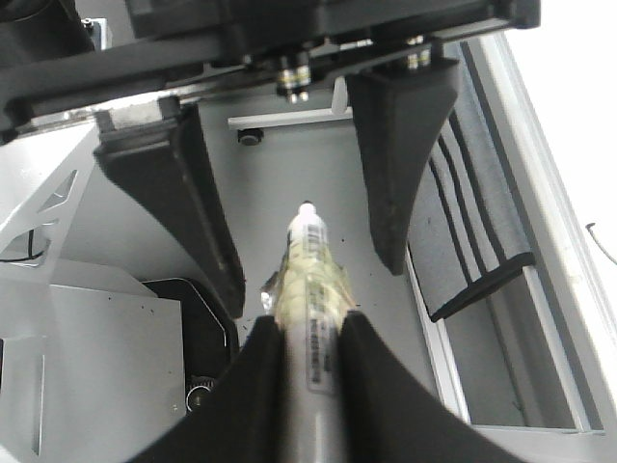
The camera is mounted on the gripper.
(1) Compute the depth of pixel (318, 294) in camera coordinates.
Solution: 123mm.
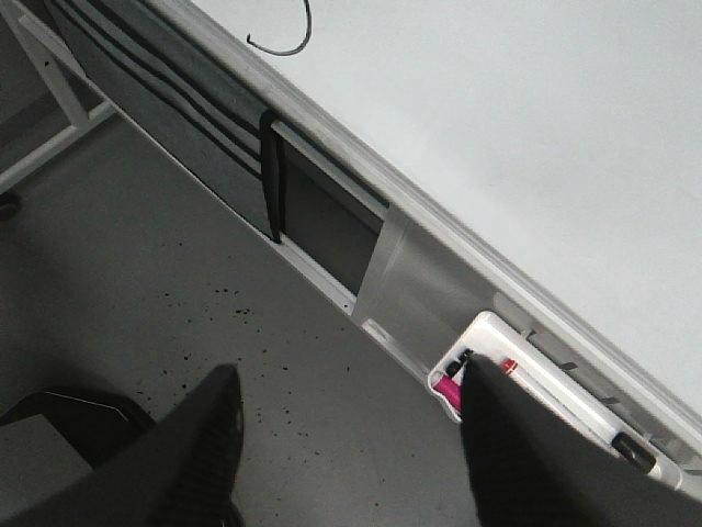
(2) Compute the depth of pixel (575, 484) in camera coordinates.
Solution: 69mm.
